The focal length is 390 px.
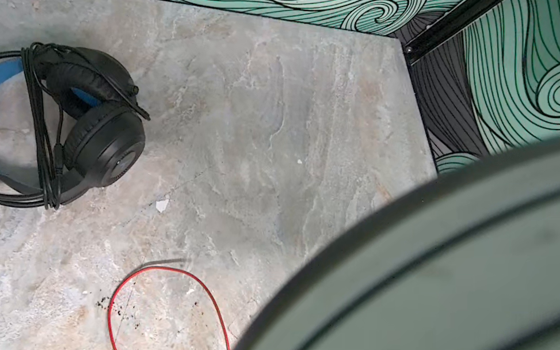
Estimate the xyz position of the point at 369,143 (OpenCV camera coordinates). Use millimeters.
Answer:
(149, -50, 759)

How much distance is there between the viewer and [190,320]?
471 millimetres

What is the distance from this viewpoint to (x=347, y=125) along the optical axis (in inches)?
29.21

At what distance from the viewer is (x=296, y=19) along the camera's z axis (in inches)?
29.77

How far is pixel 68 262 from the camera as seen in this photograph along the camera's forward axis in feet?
1.338

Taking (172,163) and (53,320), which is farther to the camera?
(172,163)

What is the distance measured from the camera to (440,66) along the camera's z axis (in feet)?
3.020

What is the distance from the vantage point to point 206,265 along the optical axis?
0.507 m

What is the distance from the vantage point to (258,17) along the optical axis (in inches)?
27.73

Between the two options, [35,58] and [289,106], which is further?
[289,106]

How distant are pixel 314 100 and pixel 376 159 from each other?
0.151 meters

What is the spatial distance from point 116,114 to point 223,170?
0.665 feet

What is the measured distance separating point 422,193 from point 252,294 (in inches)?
19.44

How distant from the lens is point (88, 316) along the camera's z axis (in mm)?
403

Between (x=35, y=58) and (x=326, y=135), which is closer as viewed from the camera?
(x=35, y=58)

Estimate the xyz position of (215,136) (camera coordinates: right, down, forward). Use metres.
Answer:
(-0.101, -0.052, 0.579)

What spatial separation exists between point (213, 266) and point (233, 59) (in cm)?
32.0
